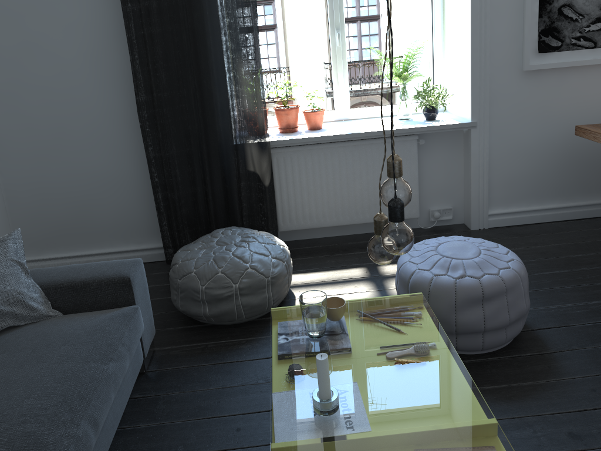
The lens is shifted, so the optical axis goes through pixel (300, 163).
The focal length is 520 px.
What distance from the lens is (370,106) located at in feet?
12.7

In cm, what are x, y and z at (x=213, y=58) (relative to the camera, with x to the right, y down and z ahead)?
(-53, -63, 311)

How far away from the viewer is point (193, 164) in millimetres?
3269

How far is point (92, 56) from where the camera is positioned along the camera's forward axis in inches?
127

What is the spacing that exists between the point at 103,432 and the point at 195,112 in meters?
1.90

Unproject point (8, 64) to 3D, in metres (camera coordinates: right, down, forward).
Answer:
(-1.81, -0.62, 3.20)

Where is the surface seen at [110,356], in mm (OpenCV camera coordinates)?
(-688, 699, 1874)

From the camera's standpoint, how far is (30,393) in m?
1.65

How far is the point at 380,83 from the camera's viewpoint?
3.85 meters

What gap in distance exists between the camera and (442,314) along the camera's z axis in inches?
87.1

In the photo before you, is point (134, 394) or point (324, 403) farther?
point (134, 394)

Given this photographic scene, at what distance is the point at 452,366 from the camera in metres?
9.29

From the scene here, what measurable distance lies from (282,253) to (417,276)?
79 cm

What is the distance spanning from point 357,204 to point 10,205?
2320mm

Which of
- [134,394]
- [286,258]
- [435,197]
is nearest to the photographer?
[134,394]

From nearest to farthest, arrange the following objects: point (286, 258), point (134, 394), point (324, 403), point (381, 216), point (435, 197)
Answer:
point (381, 216) < point (324, 403) < point (134, 394) < point (286, 258) < point (435, 197)

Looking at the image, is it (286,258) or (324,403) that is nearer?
(324,403)

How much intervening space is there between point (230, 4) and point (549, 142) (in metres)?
2.30

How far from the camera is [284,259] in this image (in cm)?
278

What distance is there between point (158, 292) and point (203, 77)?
1326mm

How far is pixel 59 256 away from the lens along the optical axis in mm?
3496

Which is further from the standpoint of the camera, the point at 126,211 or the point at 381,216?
the point at 126,211

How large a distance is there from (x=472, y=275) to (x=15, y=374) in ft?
5.87
